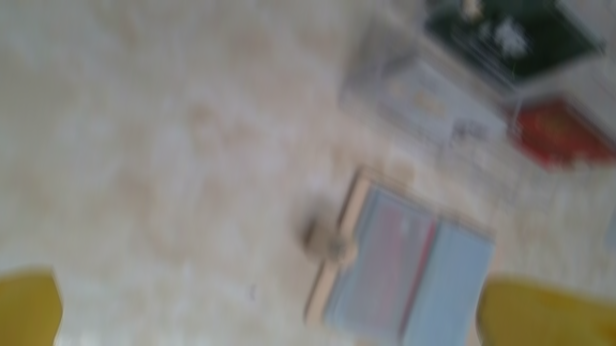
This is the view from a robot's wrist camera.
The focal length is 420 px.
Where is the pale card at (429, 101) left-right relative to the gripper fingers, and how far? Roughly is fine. Best guess: 99 mm to the right.
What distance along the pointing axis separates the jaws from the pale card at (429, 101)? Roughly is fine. Something like 178 mm.
